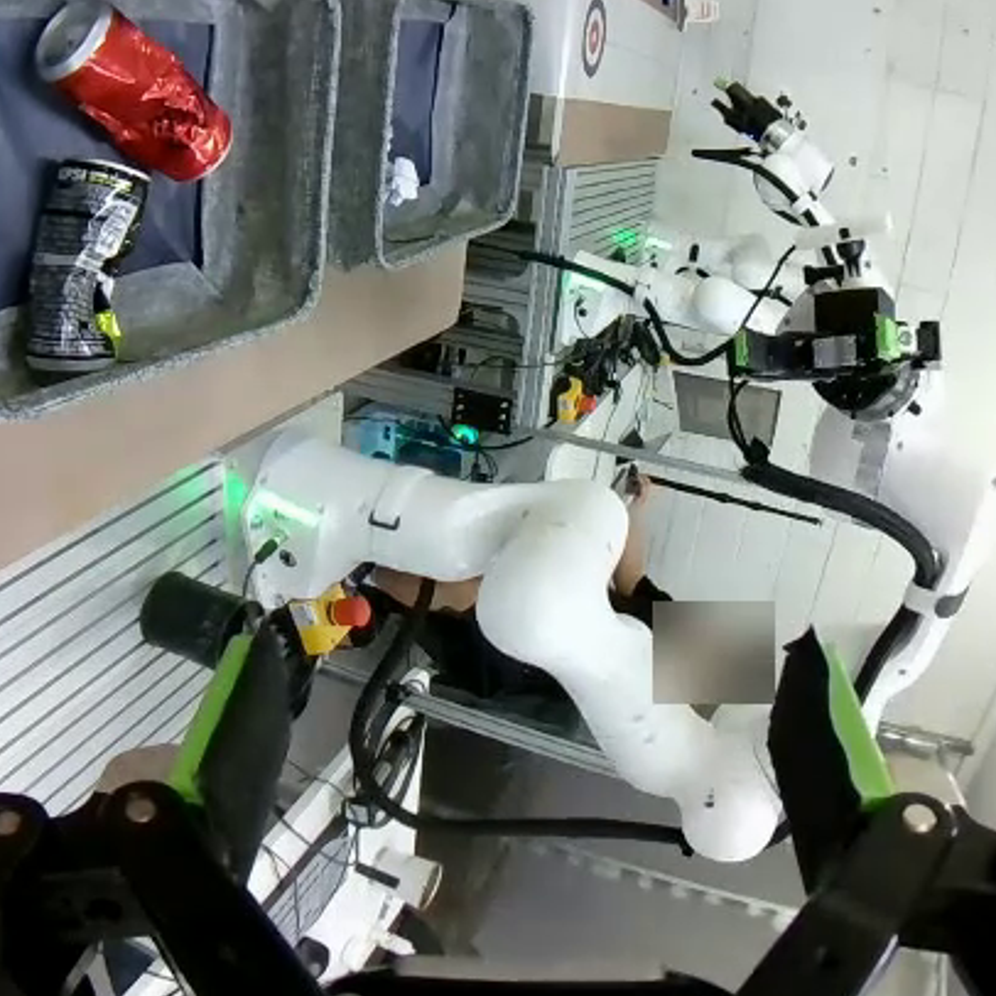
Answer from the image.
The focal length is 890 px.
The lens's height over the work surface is 39.2 cm.
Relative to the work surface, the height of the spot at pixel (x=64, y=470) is 0.0 cm.
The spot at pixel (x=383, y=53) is 8.2 cm above the work surface.
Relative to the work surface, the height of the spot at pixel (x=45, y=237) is 2.1 cm.
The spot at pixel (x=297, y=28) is 5.3 cm above the work surface.
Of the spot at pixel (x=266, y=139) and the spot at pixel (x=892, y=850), the spot at pixel (x=266, y=139) is lower.
